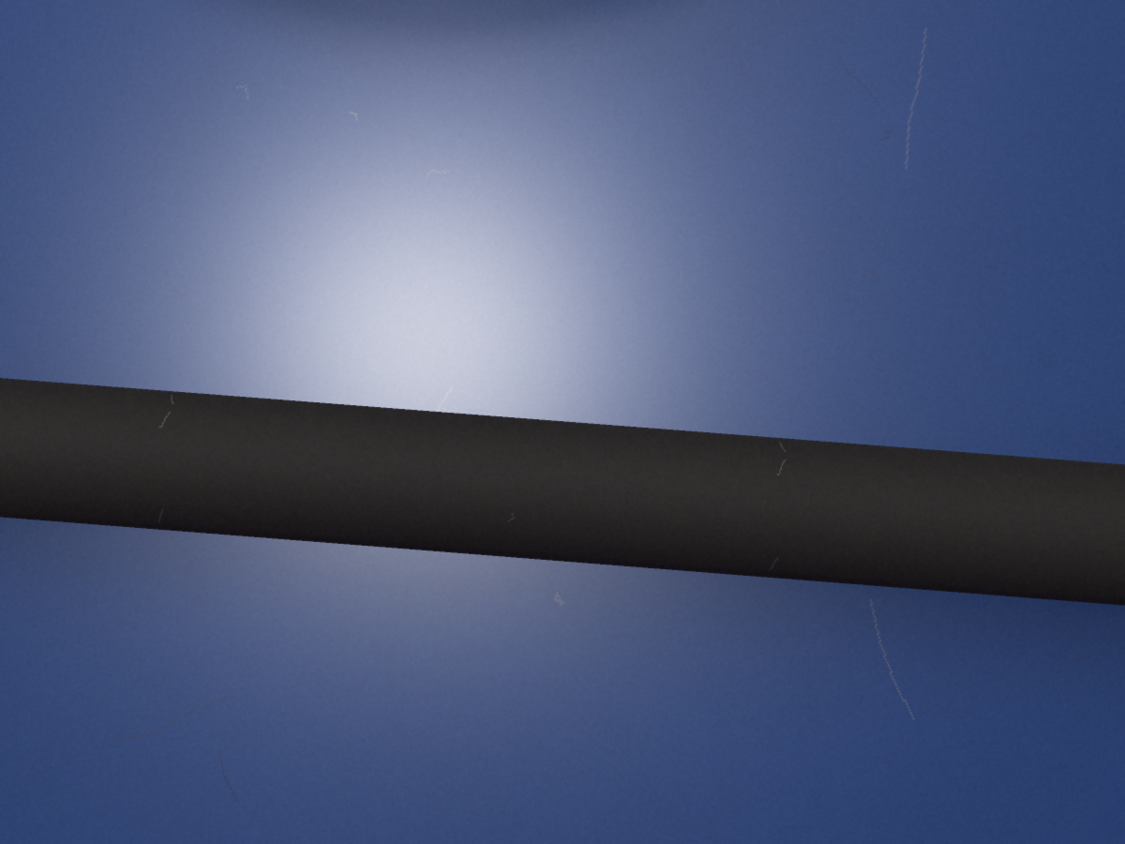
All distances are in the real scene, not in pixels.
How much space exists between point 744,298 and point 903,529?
0.057 m

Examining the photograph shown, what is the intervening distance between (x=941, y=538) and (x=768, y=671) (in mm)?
44

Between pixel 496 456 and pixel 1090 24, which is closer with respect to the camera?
pixel 496 456

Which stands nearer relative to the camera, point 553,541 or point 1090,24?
point 553,541

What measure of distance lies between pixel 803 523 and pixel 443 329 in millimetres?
79

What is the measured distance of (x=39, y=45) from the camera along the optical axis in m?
0.445

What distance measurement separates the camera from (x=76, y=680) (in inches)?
17.05

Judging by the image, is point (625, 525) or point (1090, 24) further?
point (1090, 24)

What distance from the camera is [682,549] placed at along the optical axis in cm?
41.2

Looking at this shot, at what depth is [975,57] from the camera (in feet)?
1.447

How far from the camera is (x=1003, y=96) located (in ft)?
1.444

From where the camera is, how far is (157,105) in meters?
0.443

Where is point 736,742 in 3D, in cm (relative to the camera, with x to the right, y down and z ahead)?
(3.2, 5.8, 42.9)

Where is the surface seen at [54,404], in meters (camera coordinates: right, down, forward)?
(-0.089, -0.003, 0.415)

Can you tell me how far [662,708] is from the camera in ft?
1.412

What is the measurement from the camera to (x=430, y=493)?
410 millimetres

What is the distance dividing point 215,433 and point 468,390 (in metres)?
0.050

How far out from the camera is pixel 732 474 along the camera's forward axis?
1.344 feet

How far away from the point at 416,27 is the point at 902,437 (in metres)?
0.119

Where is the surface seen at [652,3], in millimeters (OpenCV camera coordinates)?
(17, -79, 443)

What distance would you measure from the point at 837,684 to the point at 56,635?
143 millimetres
